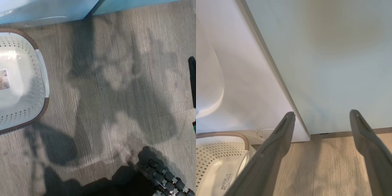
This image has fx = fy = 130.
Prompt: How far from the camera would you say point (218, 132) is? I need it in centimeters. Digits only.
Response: 46.9

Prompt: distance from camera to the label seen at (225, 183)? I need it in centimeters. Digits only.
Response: 49.9

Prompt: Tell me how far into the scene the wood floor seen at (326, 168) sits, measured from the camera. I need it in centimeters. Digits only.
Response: 41.8

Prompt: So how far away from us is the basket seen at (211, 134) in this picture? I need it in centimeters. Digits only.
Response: 47.7

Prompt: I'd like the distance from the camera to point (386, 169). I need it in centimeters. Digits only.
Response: 5.6

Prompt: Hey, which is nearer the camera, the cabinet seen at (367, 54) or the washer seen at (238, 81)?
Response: cabinet

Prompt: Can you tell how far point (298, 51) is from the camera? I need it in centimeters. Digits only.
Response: 21.3

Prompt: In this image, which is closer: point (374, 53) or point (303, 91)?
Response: point (374, 53)

